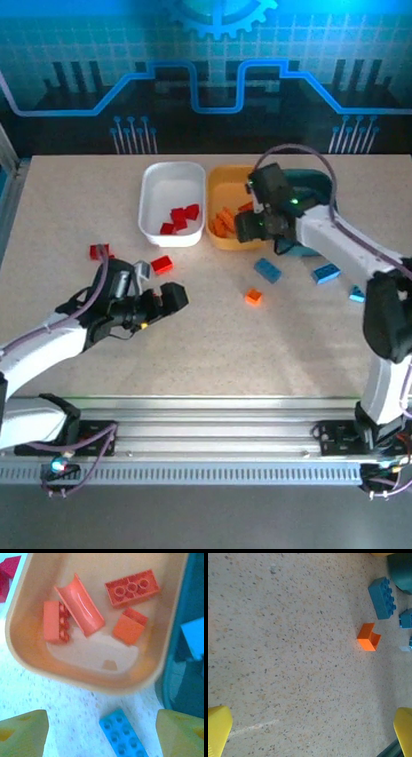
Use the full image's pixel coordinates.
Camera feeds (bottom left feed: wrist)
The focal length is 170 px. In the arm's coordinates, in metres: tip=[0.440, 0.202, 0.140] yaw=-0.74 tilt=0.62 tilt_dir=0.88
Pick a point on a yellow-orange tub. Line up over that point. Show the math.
Yellow-orange tub: pixel (90, 666)
Going straight down, the gripper lands at: (104, 697)
Error right in the picture ≈ -0.018 m
Error up in the picture ≈ 0.040 m
Picture right, in the arm's axes = (cos(yaw), sin(yaw)) = (cos(-0.74), sin(-0.74)) = (0.738, -0.674)
Picture up, in the arm's axes = (-sin(yaw), cos(yaw)) = (0.674, 0.738)
Move = error right × picture right + error up × picture up = -0.018 × (0.738, -0.674) + 0.040 × (0.674, 0.738) = (0.014, 0.042) m
Goal = tip + move = (0.440, 0.202) + (0.014, 0.042) = (0.454, 0.244) m
Length of the move = √(0.014² + 0.042²) = 0.044 m
Already lined up (within 0.02 m)? 0.044 ≥ 0.02, so no
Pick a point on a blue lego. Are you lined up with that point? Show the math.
Blue lego: pixel (123, 736)
Going straight down, the gripper lands at: (104, 697)
Error right in the picture ≈ 0.022 m
Error up in the picture ≈ -0.042 m
Picture right, in the arm's axes = (cos(yaw), sin(yaw)) = (cos(-0.74), sin(-0.74)) = (0.738, -0.674)
Picture up, in the arm's axes = (-sin(yaw), cos(yaw)) = (0.674, 0.738)
Move = error right × picture right + error up × picture up = 0.022 × (0.738, -0.674) + (-0.042) × (0.674, 0.738) = (-0.012, -0.046) m
Goal = tip + move = (0.440, 0.202) + (-0.012, -0.046) = (0.428, 0.156) m
Length of the move = √((-0.012)² + (-0.046)²) = 0.048 m
Lined up (within 0.02 m)? 0.048 ≥ 0.02, so no
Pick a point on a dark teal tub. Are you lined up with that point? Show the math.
Dark teal tub: pixel (201, 679)
Going straight down, the gripper lands at: (104, 697)
Error right in the picture ≈ 0.123 m
Error up in the picture ≈ 0.022 m
Picture right, in the arm's axes = (cos(yaw), sin(yaw)) = (cos(-0.74), sin(-0.74)) = (0.738, -0.674)
Picture up, in the arm's axes = (-sin(yaw), cos(yaw)) = (0.674, 0.738)
Move = error right × picture right + error up × picture up = 0.123 × (0.738, -0.674) + 0.022 × (0.674, 0.738) = (0.106, -0.067) m
Goal = tip + move = (0.440, 0.202) + (0.106, -0.067) = (0.546, 0.135) m
Length of the move = √(0.106² + (-0.067)²) = 0.125 m
Lined up (within 0.02 m)? 0.125 ≥ 0.02, so no
